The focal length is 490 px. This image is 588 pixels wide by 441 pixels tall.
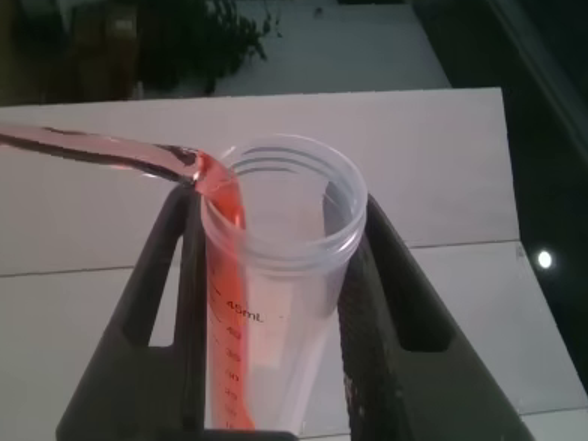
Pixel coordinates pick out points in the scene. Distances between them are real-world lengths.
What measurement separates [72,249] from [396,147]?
2.774 feet

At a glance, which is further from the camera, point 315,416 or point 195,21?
point 195,21

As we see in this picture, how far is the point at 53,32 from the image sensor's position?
293.2 centimetres

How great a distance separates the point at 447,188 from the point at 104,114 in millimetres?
892

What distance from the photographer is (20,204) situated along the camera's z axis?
41.72 inches

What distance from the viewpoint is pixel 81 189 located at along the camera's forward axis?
3.618 feet

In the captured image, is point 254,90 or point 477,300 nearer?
point 477,300

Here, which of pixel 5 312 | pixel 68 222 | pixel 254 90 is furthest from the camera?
pixel 254 90

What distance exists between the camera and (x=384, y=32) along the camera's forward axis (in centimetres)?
430.0

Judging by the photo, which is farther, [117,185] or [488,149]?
[488,149]

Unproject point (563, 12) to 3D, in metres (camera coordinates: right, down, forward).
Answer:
(1.898, -1.482, 3.721)

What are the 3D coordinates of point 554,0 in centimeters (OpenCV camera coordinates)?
(187.3, -160.1, 379.1)

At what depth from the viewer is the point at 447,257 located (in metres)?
1.27

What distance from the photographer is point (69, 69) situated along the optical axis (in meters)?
3.04

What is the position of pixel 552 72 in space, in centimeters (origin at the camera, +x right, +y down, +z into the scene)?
(183.2, -105.9, 373.6)

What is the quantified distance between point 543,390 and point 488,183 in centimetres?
51.4

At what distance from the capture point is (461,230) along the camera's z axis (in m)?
1.31

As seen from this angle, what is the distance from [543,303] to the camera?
1.27 metres

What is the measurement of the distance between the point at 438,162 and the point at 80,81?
261.5cm

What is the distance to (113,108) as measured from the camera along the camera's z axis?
1.15 meters

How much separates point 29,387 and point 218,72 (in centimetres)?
297.7

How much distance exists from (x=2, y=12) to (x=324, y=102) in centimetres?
236.3

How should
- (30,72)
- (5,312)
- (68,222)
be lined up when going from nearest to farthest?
1. (5,312)
2. (68,222)
3. (30,72)
